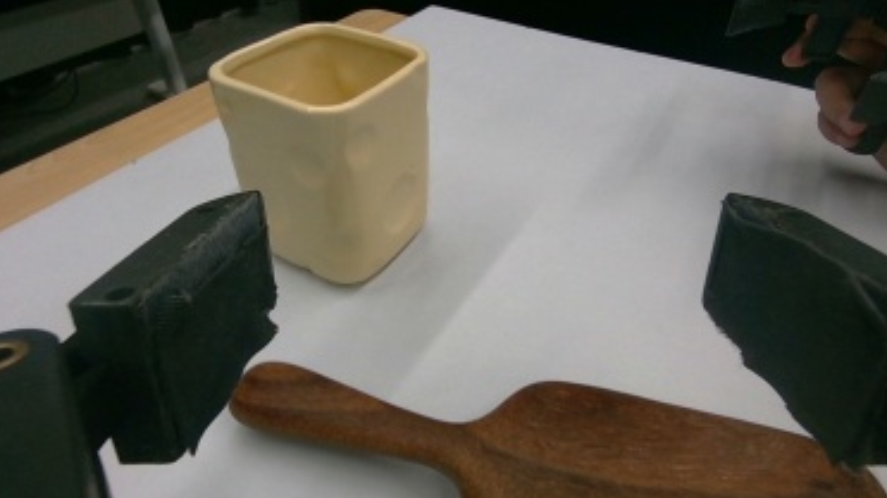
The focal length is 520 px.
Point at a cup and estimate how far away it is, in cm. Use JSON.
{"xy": [320, 89], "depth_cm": 28.8}
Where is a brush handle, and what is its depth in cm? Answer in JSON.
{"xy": [294, 403], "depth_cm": 20.2}
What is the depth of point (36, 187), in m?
0.366
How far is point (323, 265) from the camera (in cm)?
26.7
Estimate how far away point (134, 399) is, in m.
0.067
